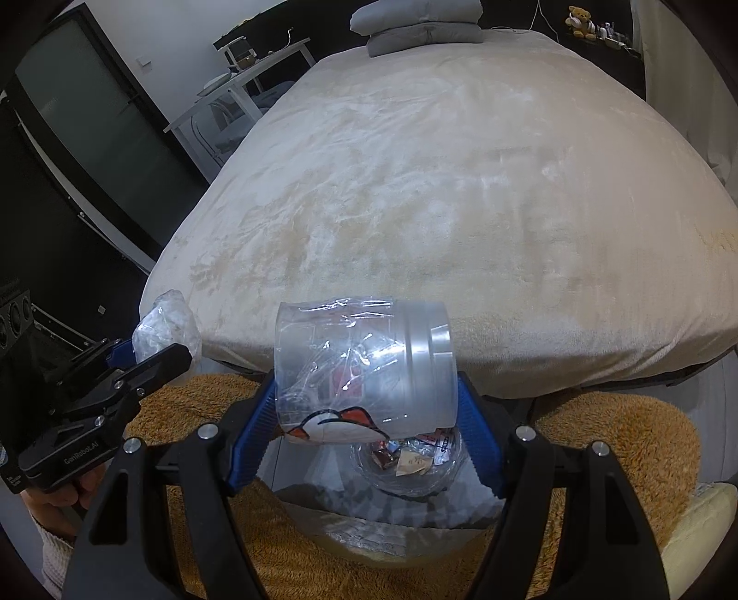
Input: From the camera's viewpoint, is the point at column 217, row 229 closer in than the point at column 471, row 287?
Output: No.
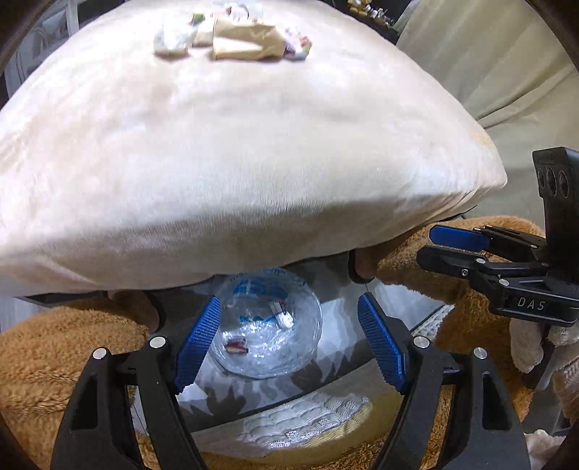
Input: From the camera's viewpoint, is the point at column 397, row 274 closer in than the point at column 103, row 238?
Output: No.
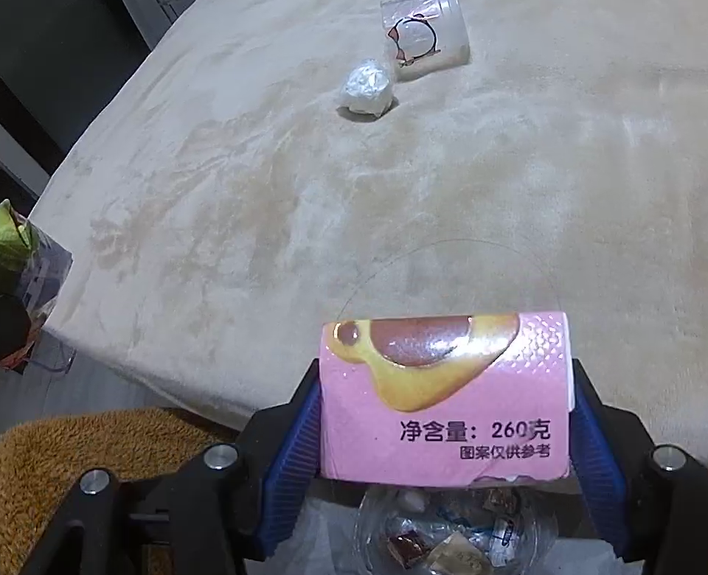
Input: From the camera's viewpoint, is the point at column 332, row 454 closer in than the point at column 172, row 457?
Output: Yes.
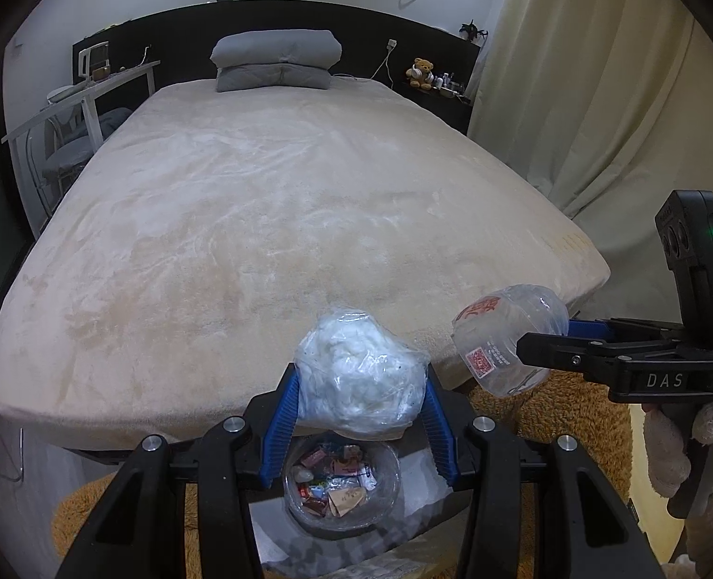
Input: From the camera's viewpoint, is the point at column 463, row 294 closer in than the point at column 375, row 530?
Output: Yes.
